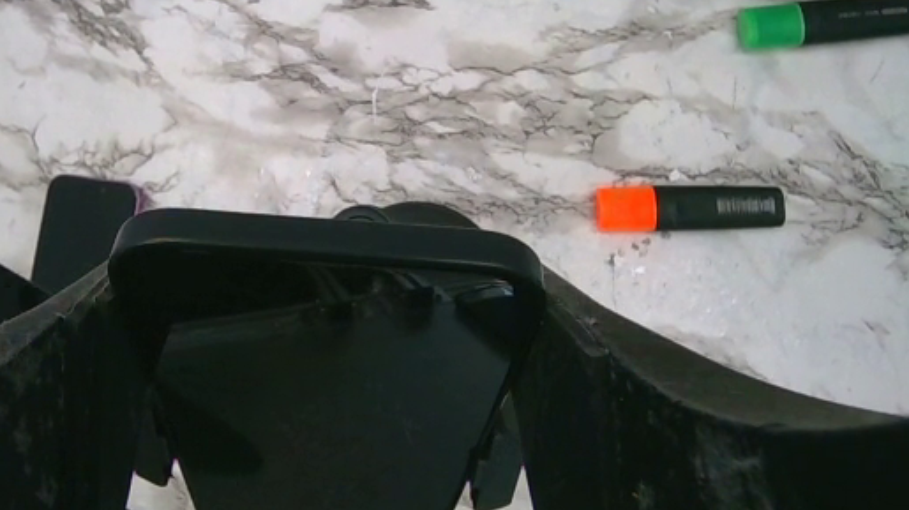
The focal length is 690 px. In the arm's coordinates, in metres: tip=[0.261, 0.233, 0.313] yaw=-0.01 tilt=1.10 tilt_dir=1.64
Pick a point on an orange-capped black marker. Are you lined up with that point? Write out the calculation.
Orange-capped black marker: pixel (625, 209)
Spot straight below the gripper: (327, 270)
Offset right in the image ≈ 0.122 m
Offset up in the image ≈ 0.059 m
Image right, in the arm's axes = (cos(yaw), sin(yaw)) = (cos(-0.01), sin(-0.01)) = (1.000, -0.010)
Image up, in the arm's axes = (-sin(yaw), cos(yaw)) = (0.010, 1.000)
Move = offset right × image right + offset up × image up = 0.122 × (1.000, -0.010) + 0.059 × (0.010, 1.000) = (0.123, 0.058) m
Goal = tip + move = (0.261, 0.233) + (0.123, 0.058) = (0.384, 0.291) m
Distance to move = √(0.123² + 0.058²) = 0.136 m
Lined up (within 0.02 m)? 0.136 ≥ 0.02, so no
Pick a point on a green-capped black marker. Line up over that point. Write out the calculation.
Green-capped black marker: pixel (837, 20)
Spot straight below the gripper: (327, 270)
Offset right in the image ≈ 0.254 m
Offset up in the image ≈ 0.167 m
Image right, in the arm's axes = (cos(yaw), sin(yaw)) = (cos(-0.01), sin(-0.01)) = (1.000, -0.010)
Image up, in the arm's axes = (-sin(yaw), cos(yaw)) = (0.010, 1.000)
Move = offset right × image right + offset up × image up = 0.254 × (1.000, -0.010) + 0.167 × (0.010, 1.000) = (0.256, 0.164) m
Goal = tip + move = (0.261, 0.233) + (0.256, 0.164) = (0.517, 0.397) m
Distance to move = √(0.256² + 0.164²) = 0.304 m
Already lined up (within 0.02 m)? 0.304 ≥ 0.02, so no
